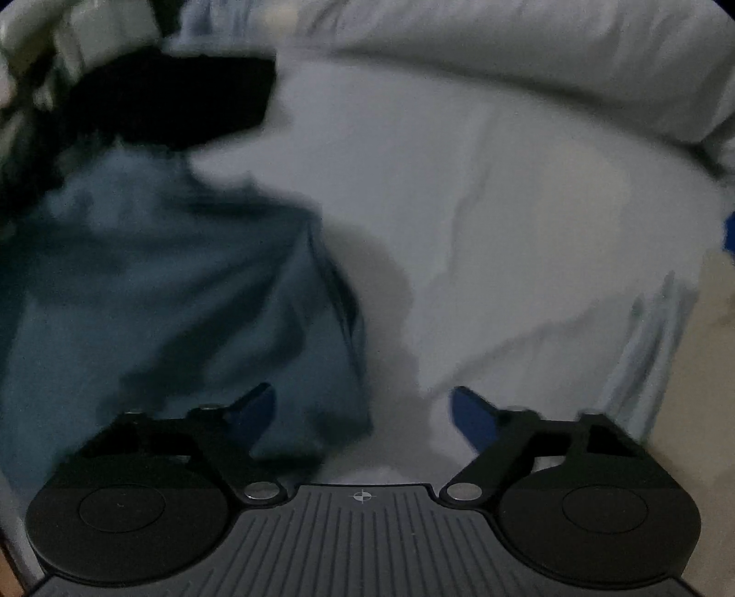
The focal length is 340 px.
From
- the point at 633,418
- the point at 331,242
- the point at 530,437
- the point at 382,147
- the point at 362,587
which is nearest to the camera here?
the point at 362,587

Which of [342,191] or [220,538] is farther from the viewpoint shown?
[342,191]

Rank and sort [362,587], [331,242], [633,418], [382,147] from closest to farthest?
[362,587] → [633,418] → [331,242] → [382,147]

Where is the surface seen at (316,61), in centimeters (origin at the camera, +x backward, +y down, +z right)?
(-36.7, -33.1, -6.2)

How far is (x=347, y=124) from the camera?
1.195 feet

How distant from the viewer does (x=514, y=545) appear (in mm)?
41

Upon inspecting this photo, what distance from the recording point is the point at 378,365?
0.234 metres

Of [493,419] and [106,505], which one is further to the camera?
[493,419]

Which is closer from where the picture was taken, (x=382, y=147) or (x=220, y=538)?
(x=220, y=538)

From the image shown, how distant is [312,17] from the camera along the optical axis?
1.232ft

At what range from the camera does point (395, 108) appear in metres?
0.353

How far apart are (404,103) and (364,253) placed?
0.680 feet

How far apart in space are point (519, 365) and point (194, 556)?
0.258m

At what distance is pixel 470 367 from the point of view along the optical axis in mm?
245

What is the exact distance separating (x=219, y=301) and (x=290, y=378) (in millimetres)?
73

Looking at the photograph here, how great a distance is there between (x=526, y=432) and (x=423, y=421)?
144mm

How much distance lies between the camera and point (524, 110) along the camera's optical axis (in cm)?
31.7

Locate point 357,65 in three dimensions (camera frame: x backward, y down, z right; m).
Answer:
(-0.358, -0.312, -0.007)

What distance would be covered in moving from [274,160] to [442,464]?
0.340m

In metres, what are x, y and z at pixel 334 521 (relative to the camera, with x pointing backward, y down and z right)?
(-0.049, 0.034, -0.005)

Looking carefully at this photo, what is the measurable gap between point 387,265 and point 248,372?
14.4 centimetres

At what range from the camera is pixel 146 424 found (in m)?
0.077

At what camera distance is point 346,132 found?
363 mm
